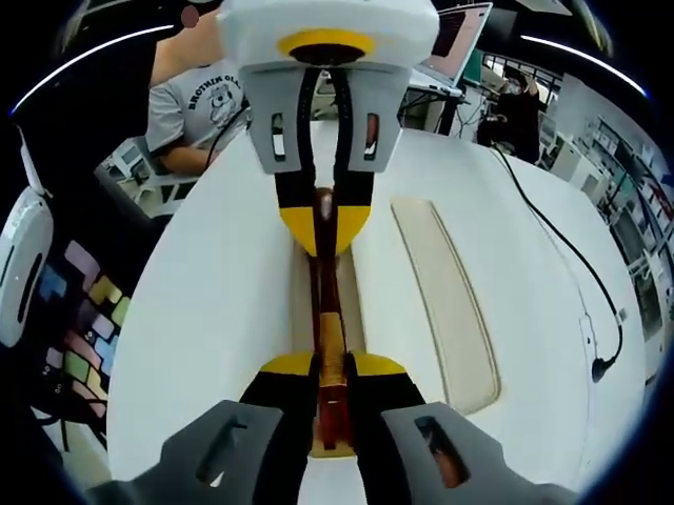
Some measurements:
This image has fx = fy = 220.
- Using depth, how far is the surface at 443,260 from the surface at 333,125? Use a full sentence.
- Measured in 3D, the distance from the surface at 443,260 to the surface at 333,125 is 0.350 m.
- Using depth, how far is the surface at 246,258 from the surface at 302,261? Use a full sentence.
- Measured in 3D, the distance from the surface at 246,258 to the surface at 302,261 is 0.055 m.
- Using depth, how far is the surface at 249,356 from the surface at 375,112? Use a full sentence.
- Measured in 3D, the distance from the surface at 249,356 to the surface at 375,112 is 0.182 m.
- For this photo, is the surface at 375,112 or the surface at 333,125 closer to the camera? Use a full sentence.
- Depth-wise, of the surface at 375,112 and the surface at 333,125, the nearer is the surface at 375,112.
